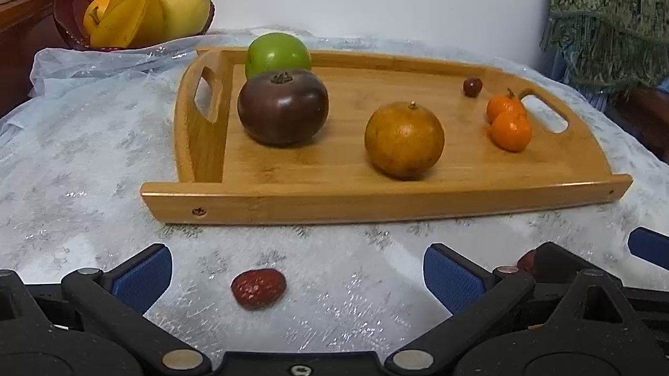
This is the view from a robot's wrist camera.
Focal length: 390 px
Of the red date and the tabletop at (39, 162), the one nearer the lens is the red date.
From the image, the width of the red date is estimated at 27 millimeters.
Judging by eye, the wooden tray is 222 millimeters from the camera.
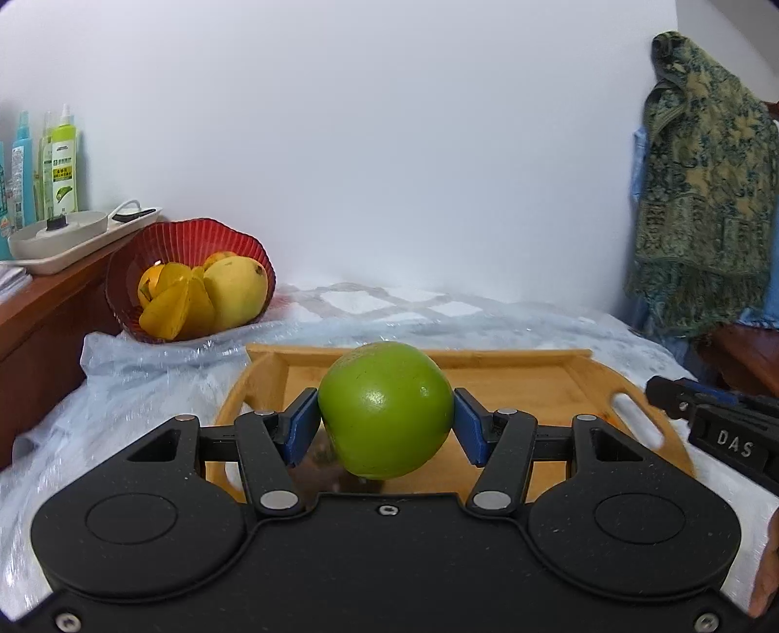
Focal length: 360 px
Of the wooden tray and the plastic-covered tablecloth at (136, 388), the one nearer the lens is the plastic-covered tablecloth.
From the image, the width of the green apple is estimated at 50 millimeters.
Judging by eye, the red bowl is 457 millimeters from the camera.
